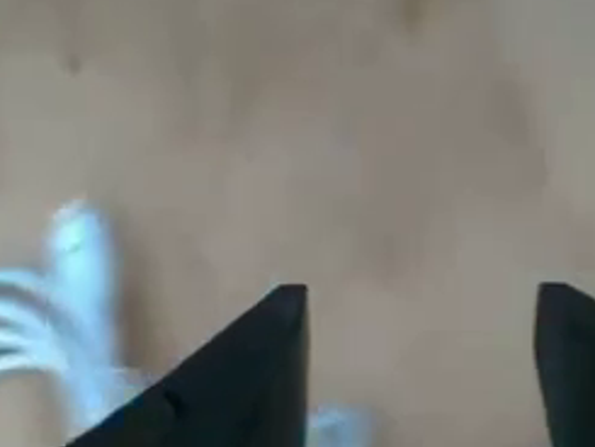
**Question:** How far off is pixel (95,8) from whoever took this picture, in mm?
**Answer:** 291 mm

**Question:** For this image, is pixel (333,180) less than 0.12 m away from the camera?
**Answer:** No

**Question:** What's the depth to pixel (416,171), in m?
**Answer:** 0.233 m

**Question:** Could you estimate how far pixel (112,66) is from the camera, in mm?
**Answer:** 283 mm

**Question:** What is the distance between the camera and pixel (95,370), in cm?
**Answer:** 23.6 cm

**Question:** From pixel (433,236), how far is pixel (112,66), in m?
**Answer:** 0.133 m

